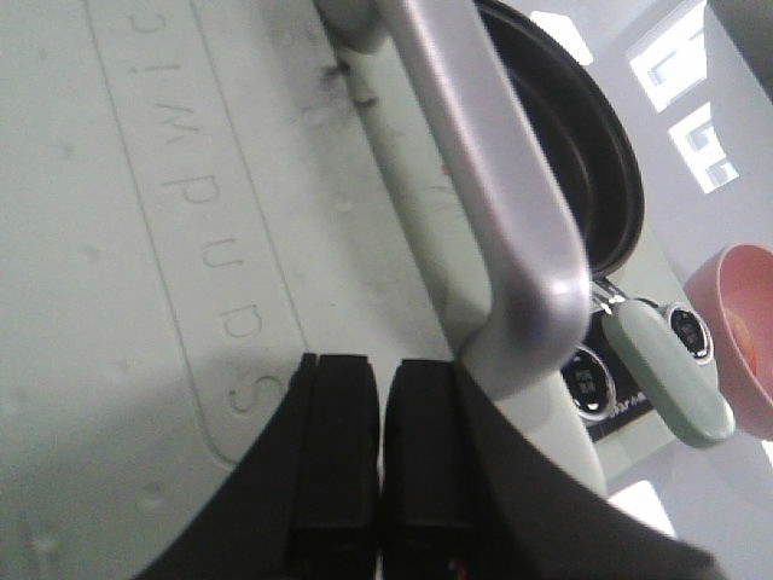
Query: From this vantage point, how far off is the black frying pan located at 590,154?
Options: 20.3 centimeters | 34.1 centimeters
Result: 34.1 centimeters
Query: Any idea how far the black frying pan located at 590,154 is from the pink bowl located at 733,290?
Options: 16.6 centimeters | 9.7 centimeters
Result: 16.6 centimeters
